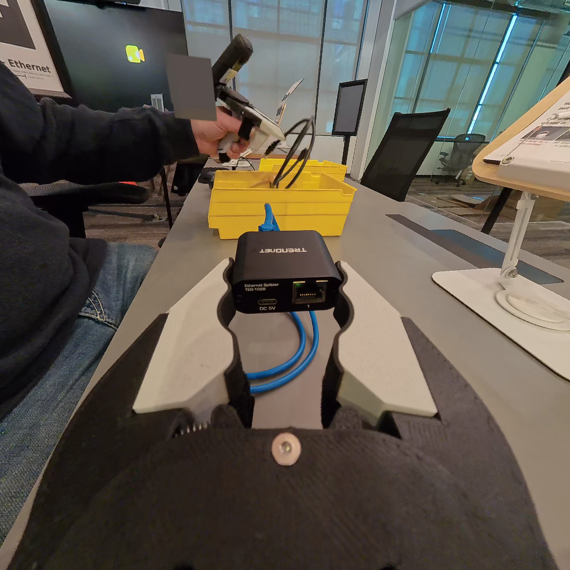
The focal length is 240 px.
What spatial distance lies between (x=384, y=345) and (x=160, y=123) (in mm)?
562

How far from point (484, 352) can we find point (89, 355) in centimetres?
44.0

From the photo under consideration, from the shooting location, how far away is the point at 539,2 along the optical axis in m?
3.667

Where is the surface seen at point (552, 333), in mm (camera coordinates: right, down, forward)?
(329, 60, 294)

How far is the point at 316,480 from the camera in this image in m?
0.045

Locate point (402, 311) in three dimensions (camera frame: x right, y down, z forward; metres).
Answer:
(0.159, 0.036, 0.324)

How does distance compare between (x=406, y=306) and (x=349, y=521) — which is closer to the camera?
(x=349, y=521)

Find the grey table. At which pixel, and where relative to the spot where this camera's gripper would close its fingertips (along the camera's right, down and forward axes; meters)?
(385, 246), offset (0.212, -0.065, 0.351)

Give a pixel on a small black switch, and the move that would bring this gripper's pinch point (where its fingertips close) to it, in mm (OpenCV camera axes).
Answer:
(283, 265), offset (-1, 6, -37)

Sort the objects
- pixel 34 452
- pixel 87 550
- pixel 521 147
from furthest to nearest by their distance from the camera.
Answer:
1. pixel 521 147
2. pixel 34 452
3. pixel 87 550

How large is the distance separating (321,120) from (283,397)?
568.2cm

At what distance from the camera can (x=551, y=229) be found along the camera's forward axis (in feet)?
9.418

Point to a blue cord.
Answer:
(297,357)

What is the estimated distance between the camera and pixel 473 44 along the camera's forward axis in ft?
14.020

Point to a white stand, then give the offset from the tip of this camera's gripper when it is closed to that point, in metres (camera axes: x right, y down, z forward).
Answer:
(506,296), offset (0.325, 0.031, 0.199)

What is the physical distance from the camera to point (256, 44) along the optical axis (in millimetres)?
3901

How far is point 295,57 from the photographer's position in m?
4.141

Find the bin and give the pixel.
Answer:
(277, 213)

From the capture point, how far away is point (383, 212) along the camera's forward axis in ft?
2.373

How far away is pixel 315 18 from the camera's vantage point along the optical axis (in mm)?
3923

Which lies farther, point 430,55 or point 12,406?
point 430,55

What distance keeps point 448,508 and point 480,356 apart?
29.1cm
